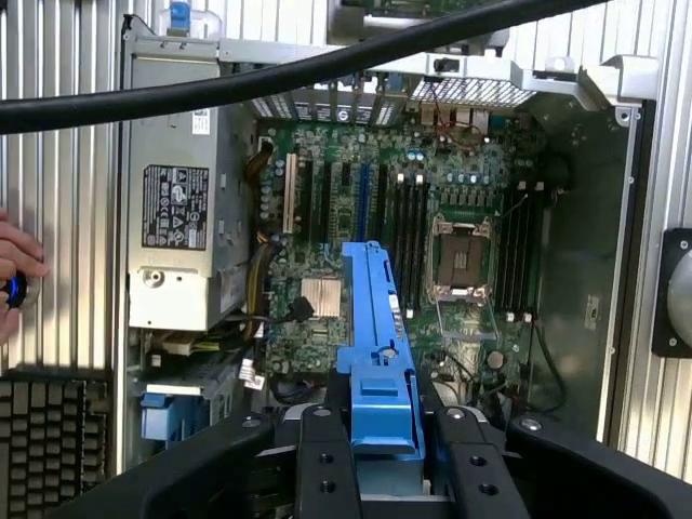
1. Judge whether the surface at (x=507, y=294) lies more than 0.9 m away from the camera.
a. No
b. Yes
a. No
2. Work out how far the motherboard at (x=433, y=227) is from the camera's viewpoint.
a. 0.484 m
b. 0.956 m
a. 0.484 m
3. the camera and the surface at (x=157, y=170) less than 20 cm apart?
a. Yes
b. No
b. No
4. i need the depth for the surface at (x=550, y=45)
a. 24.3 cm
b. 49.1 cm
b. 49.1 cm
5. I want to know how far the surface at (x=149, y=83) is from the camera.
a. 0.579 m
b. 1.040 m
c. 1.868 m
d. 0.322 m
d. 0.322 m
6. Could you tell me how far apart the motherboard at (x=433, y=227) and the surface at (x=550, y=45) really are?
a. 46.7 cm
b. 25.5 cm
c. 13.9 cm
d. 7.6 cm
b. 25.5 cm
